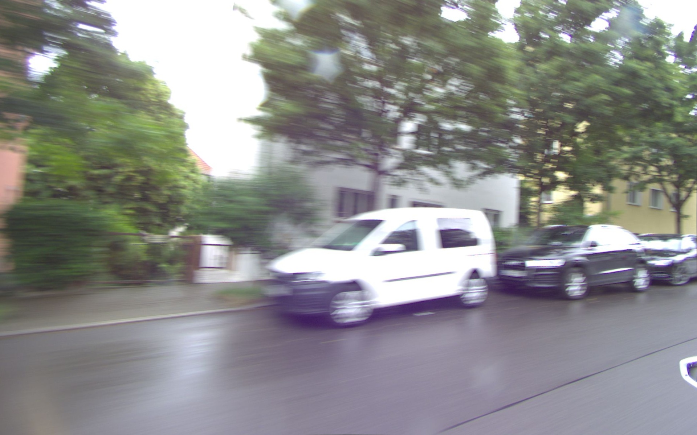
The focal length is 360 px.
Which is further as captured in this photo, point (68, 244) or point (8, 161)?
point (8, 161)

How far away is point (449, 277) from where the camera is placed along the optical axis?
6401 millimetres

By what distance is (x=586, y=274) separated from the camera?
8011mm

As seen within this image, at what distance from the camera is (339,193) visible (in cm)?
1539

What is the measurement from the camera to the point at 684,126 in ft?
47.8

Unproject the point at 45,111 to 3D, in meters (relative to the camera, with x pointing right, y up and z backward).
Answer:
(-5.74, 1.96, -6.71)

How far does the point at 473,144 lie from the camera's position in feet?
39.7

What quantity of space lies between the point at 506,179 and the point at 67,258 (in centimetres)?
1636

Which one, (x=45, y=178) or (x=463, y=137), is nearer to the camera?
(x=463, y=137)

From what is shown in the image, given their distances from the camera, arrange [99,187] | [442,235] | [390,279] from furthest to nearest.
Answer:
1. [99,187]
2. [442,235]
3. [390,279]

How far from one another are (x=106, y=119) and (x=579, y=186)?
15.5 m

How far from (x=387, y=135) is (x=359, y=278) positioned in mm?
4472

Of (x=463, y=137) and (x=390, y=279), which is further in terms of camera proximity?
(x=463, y=137)

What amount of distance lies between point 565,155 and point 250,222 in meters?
12.6

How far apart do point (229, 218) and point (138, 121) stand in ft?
17.0

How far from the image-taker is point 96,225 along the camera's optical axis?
887 cm

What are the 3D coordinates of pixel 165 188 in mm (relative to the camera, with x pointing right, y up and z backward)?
(-12055, 1978, -23252)

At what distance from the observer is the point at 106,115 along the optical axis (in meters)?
10.4

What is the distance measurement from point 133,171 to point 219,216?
18.3 meters

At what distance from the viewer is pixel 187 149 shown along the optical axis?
26231 mm

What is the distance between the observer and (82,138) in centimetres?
795

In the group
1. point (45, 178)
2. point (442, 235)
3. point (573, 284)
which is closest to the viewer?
point (442, 235)

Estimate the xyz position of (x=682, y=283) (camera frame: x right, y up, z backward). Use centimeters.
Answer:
(896, -165, -967)
